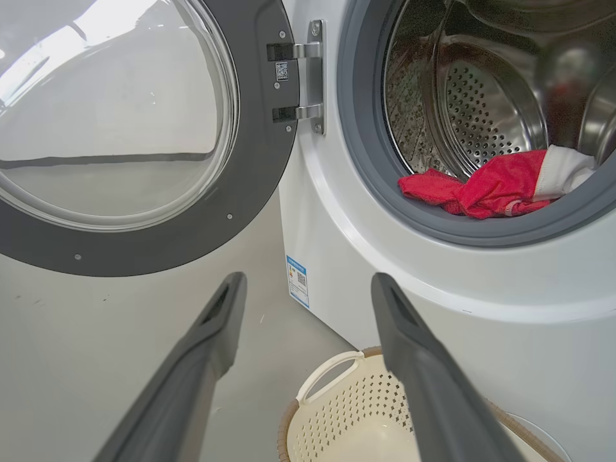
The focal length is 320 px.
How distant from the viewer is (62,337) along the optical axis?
648mm

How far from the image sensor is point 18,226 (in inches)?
12.51

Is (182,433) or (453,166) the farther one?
(453,166)

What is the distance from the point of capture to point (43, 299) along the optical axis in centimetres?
75.7

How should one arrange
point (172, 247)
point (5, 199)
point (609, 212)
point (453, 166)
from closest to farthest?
point (609, 212) < point (5, 199) < point (172, 247) < point (453, 166)

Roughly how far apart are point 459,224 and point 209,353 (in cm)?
34.6

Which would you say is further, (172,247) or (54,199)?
(172,247)

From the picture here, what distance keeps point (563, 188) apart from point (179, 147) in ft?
1.427

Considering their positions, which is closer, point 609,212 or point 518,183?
point 609,212

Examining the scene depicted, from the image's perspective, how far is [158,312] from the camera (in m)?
0.721

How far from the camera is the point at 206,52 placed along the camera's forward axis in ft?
1.211

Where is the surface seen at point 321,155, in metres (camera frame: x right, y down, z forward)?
(0.020, -0.115, 0.497)

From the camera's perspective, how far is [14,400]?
1.685 feet

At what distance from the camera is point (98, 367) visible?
579 millimetres

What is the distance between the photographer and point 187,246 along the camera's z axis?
43.6 cm

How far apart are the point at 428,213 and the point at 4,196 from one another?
46.1 centimetres

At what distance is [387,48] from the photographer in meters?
0.442

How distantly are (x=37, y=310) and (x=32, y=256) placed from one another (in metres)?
0.554

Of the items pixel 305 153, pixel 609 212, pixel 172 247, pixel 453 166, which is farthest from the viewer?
pixel 453 166

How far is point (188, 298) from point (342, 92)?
0.591 m

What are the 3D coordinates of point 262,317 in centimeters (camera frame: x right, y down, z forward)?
(-10.4, 19.6, 69.5)

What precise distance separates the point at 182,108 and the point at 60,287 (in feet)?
2.393

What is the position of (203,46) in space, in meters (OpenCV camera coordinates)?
(-0.119, -0.208, 0.366)
